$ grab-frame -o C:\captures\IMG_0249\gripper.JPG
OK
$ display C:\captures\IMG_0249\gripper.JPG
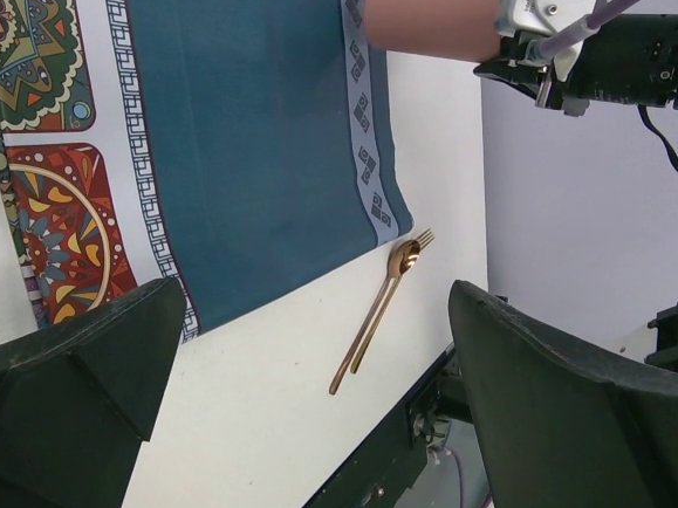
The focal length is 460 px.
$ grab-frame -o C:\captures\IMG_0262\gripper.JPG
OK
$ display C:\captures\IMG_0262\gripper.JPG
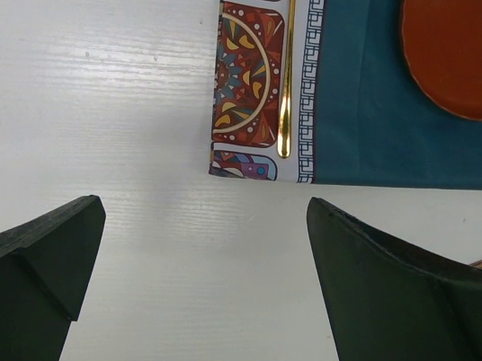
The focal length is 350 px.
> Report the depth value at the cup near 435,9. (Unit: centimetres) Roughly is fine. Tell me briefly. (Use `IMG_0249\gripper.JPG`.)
38 cm.
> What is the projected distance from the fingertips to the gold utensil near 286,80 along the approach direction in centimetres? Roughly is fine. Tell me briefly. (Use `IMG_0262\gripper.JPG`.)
Roughly 15 cm.
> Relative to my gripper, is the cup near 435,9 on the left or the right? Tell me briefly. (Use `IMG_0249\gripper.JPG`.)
I'm going with right.
